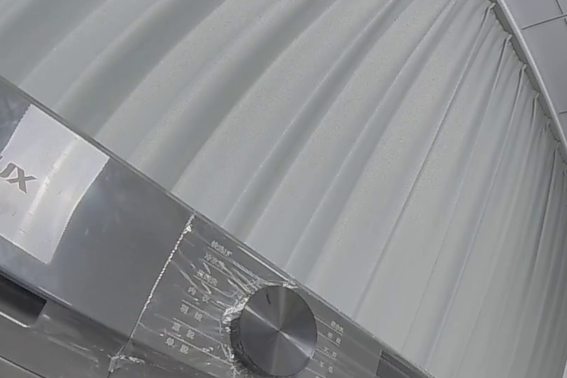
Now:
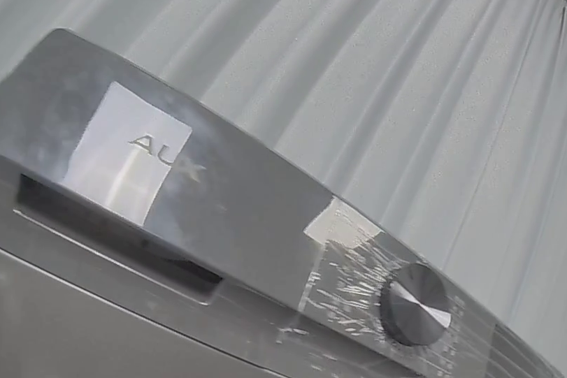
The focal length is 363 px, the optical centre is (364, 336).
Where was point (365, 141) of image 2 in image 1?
[287, 160]
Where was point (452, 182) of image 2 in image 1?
[377, 205]
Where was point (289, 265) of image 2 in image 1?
[123, 287]
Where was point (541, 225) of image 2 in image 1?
[467, 251]
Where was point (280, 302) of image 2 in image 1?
[106, 327]
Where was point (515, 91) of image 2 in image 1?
[447, 119]
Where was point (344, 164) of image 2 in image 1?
[261, 185]
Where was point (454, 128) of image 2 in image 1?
[381, 152]
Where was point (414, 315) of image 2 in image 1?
[270, 343]
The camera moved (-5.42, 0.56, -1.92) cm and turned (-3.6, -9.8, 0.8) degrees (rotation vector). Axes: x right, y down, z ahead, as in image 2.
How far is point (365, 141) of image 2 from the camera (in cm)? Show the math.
In image 1: (287, 160)
Lens distortion: too large to triangulate
Depth by eye ≈ 82.7 cm
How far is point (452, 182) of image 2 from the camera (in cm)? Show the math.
In image 1: (377, 205)
Lens distortion: too large to triangulate
Depth by eye ≈ 100.5 cm
